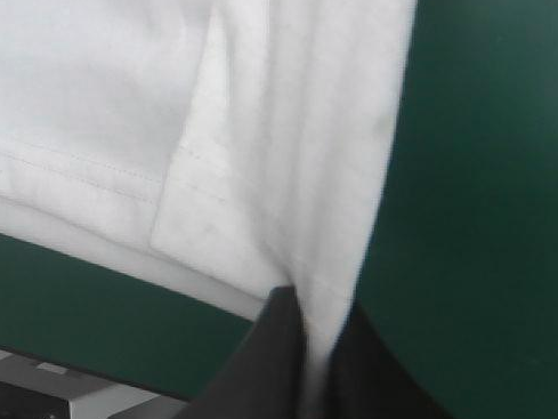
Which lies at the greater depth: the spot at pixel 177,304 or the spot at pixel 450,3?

spot at pixel 177,304

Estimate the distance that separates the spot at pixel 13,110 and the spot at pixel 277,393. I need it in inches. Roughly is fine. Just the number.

7

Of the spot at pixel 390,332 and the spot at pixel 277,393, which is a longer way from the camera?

spot at pixel 390,332

